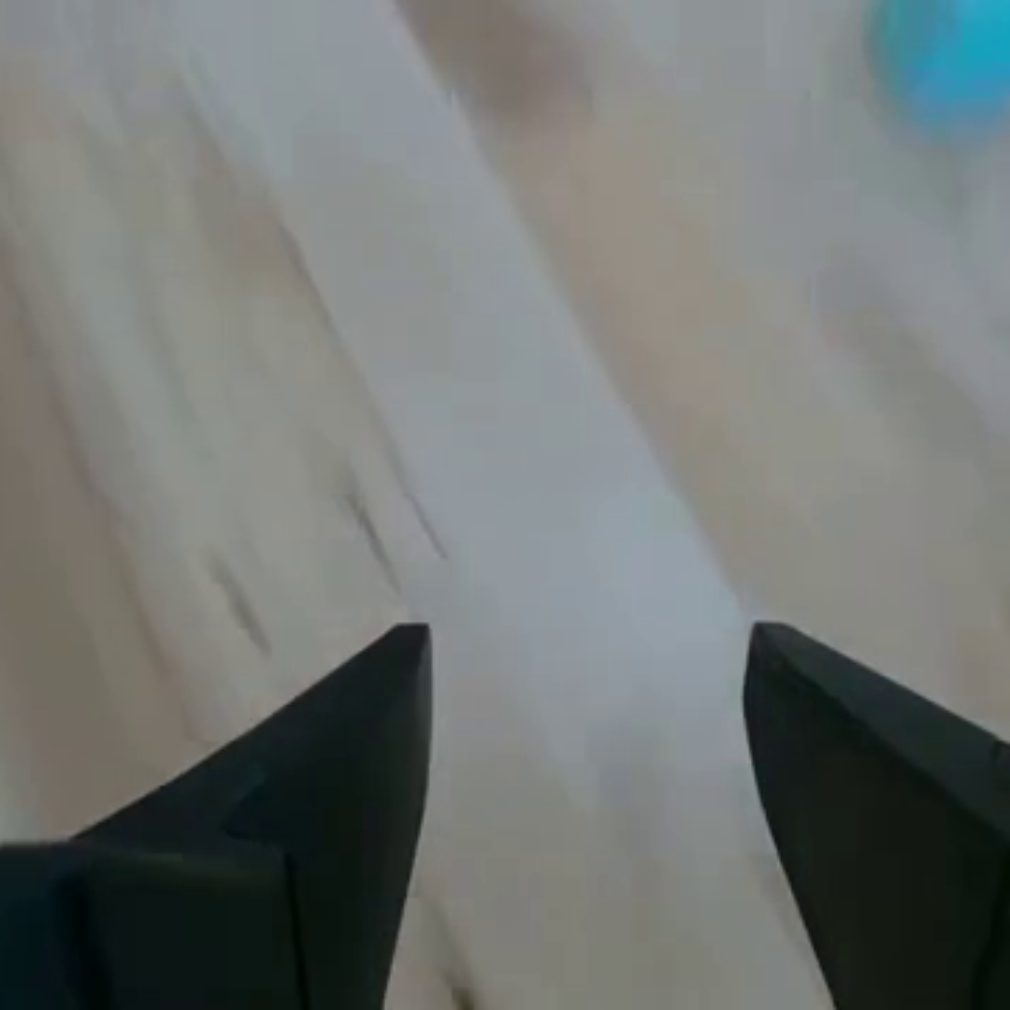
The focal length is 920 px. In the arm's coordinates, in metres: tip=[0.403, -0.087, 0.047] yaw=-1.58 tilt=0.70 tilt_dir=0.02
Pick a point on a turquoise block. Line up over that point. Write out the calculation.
Turquoise block: pixel (966, 51)
Where the gripper would land: (579, 716)
Gap right in the image: about 0.082 m
Gap up in the image: about 0.135 m
Image right, in the arm's axes = (cos(yaw), sin(yaw)) = (cos(-1.58), sin(-1.58)) = (-0.009, -1.000)
Image up, in the arm's axes = (-sin(yaw), cos(yaw)) = (1.000, -0.009)
Move = gap right * image right + gap up * image up = 0.082 * (-0.009, -1.000) + 0.135 * (1.000, -0.009) = (0.134, -0.083) m
New position = tip + move = (0.403, -0.087) + (0.134, -0.083) = (0.537, -0.170) m
Length of the move = sqrt(0.134^2 + (-0.083)^2) = 0.158 m
Already lined up (within 0.02 m)? 0.158 >= 0.02, so no
